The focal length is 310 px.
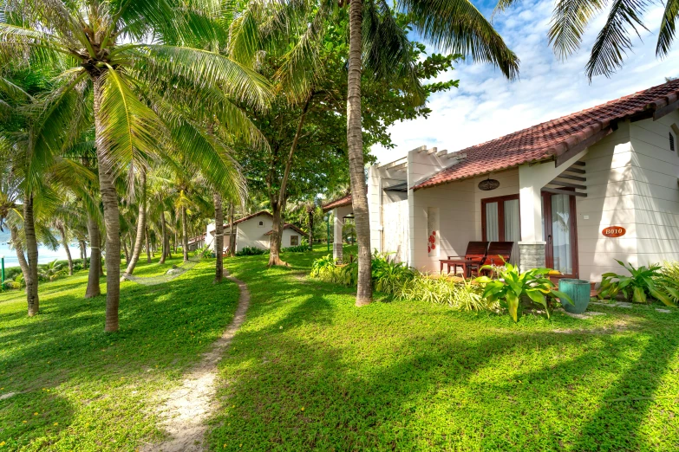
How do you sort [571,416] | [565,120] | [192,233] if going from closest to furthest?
[571,416], [565,120], [192,233]

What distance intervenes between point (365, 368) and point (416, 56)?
9983 mm

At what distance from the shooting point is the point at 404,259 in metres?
10.3

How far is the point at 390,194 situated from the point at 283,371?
8.45m

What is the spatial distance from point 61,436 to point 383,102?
39.7 feet

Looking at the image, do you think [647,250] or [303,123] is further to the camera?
[303,123]

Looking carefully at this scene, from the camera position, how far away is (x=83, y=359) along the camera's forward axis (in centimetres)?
517

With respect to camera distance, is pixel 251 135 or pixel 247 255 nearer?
pixel 251 135

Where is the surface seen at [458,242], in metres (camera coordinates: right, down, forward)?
(4.19, 0.57, 10.81)

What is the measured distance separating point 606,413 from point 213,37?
9.09m

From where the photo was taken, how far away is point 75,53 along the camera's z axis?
602 cm

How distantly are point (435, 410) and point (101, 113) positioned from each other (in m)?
7.11

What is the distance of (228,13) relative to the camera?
784 cm

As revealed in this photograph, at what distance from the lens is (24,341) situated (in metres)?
6.56

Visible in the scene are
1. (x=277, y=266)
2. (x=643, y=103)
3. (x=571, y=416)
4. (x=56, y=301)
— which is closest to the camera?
(x=571, y=416)

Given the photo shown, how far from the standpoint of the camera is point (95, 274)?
11.5 meters

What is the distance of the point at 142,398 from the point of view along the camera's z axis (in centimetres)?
371

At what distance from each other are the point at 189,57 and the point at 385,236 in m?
8.00

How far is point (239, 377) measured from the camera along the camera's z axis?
4.12m

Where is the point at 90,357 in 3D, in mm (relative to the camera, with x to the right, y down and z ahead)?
(-4288, 2263, 5281)

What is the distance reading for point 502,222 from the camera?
10367 millimetres

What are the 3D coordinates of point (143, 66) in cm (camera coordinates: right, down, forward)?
(-428, -349, 670)

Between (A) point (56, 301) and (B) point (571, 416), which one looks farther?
(A) point (56, 301)
